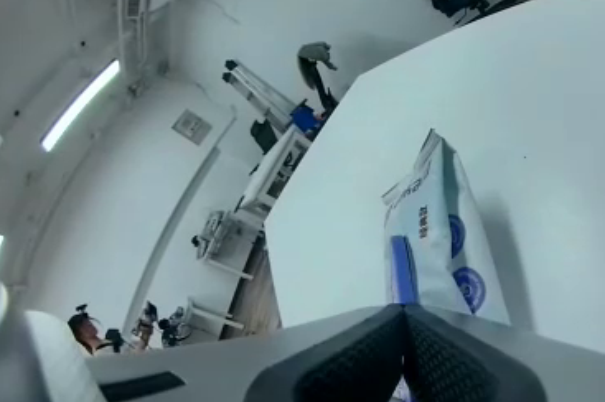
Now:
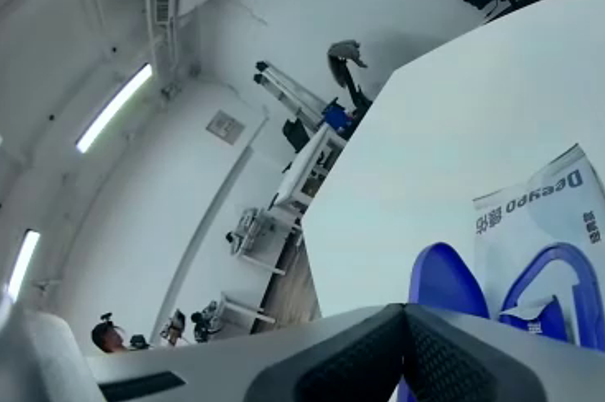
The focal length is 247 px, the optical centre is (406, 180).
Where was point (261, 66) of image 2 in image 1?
[230, 65]
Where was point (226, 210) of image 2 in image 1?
[192, 212]
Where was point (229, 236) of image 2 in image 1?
[195, 240]
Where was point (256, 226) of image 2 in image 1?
[222, 229]
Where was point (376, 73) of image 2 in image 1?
[345, 75]
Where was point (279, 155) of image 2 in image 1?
[246, 156]
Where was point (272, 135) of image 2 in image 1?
[240, 136]
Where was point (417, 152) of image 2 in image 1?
[372, 156]
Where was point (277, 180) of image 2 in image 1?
[244, 182]
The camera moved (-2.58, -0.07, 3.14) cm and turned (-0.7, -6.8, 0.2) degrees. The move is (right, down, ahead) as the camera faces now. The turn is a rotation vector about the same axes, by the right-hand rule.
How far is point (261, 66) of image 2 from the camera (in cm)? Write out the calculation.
Same point in image 1: (230, 65)
Lens distortion: too large to triangulate
Depth ~ 299.9 cm
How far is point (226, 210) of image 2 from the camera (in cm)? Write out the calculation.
Same point in image 1: (192, 212)
Lens distortion: too large to triangulate
Depth ~ 319.8 cm
